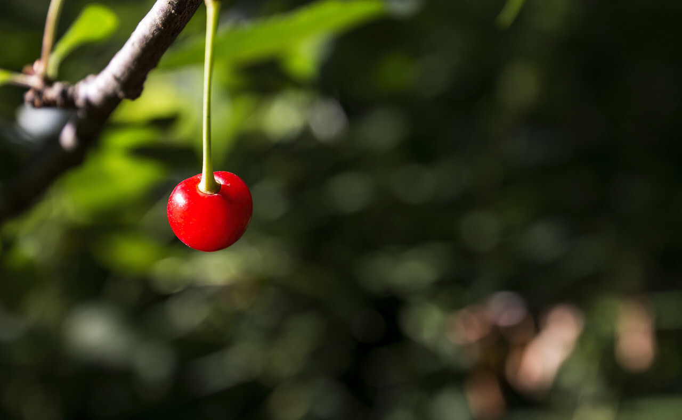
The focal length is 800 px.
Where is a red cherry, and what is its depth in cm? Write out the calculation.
Pixel: (210, 212)
Edge pixels: (170, 223), (251, 200)
Size in pixels = sqrt((251 - 170)**2 + (223 - 200)**2) = 84 px
True size ~ 2.0 cm
Distance from the camera = focal length * true size / size in pixels = 800 * 2.0 / 84 = 19.0 cm
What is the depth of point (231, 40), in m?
0.248
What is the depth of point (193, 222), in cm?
19.0
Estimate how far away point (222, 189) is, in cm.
19.5
